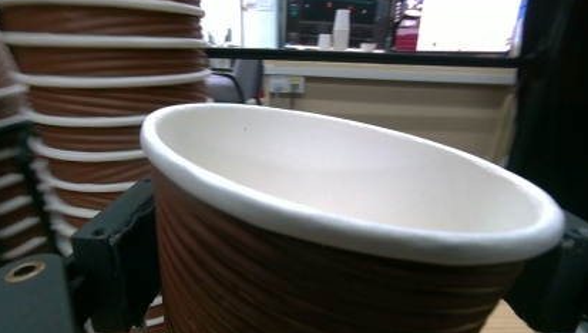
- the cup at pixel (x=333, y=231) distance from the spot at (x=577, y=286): 0.062 metres.
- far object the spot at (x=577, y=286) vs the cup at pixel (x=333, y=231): The spot at (x=577, y=286).
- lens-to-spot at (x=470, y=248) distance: 0.046 metres.
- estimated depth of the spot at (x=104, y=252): 0.063 metres.
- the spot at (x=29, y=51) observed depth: 0.123 metres.
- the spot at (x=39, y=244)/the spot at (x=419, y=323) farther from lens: The spot at (x=39, y=244).
